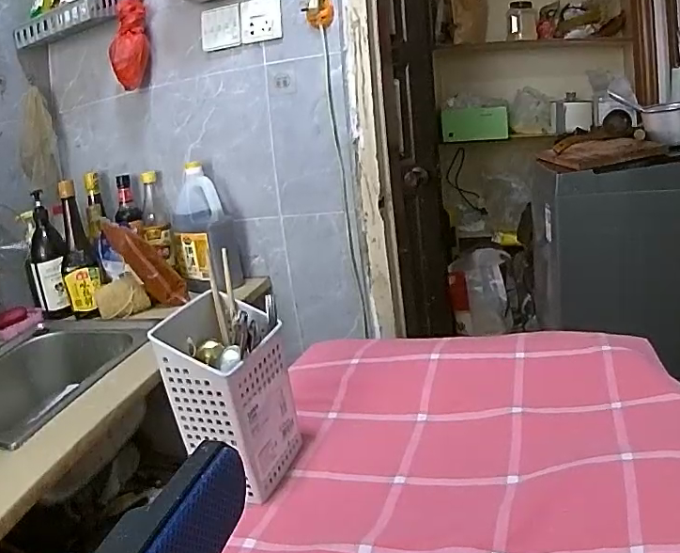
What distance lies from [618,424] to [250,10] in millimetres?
946

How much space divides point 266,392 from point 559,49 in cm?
209.3

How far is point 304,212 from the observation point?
1.114 m

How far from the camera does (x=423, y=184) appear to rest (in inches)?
72.82

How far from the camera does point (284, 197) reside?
43.96 inches

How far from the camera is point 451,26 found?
2.089 metres

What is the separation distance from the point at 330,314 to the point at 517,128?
1349 mm

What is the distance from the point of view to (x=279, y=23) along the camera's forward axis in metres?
1.011

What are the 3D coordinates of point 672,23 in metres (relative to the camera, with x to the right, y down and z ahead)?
(1.129, -0.921, 1.662)

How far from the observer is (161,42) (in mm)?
1098

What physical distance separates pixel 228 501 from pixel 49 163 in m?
1.304

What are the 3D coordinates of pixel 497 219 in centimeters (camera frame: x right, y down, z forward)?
(63.3, -23.2, 227.3)

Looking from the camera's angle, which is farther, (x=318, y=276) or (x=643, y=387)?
(x=318, y=276)

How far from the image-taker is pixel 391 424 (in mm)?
595

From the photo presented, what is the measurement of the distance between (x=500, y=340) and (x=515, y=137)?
160.9 centimetres

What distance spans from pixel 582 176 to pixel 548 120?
3.038 ft

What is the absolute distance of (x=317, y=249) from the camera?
1128mm

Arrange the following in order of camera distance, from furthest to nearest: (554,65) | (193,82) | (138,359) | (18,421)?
(554,65), (193,82), (18,421), (138,359)

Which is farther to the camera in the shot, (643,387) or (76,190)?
(76,190)

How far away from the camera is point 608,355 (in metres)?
0.604

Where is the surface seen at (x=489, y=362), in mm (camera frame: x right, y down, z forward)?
(173, 101, 652)

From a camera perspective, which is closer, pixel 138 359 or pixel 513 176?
pixel 138 359

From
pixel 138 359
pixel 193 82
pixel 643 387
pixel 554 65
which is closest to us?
pixel 643 387
